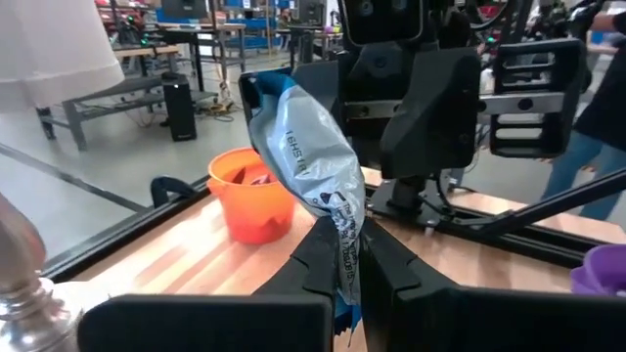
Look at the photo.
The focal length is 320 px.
> i need the depth for the silvery blue-white candy at (305, 155)
0.11 m.
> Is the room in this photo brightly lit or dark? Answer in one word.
Bright
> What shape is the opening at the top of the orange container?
The opening of the orange container is round.
> Determine whether the point at (196, 250) is positioned at a distance of less than 0.3 m from the camera.
No.
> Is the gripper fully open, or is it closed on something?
The gripper is closed on a shiny wrapper.
> Depth reading at the point at (90, 185)?
2.53 m.
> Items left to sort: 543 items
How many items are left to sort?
543 items
